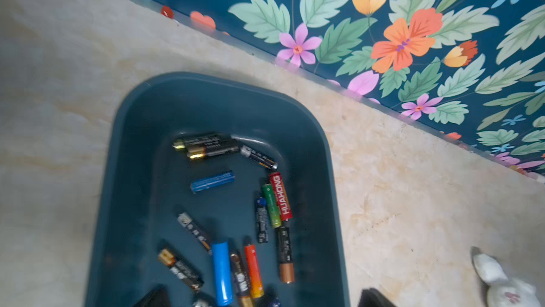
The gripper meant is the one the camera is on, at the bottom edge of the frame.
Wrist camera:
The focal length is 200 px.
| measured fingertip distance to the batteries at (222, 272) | 3.8 in |
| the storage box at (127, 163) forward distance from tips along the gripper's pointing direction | 2.9 in |
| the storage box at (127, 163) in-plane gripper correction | 4.1 in to the left / 1.3 in up |
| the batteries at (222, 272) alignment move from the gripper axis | 1.7 in to the left / 2.3 in down |
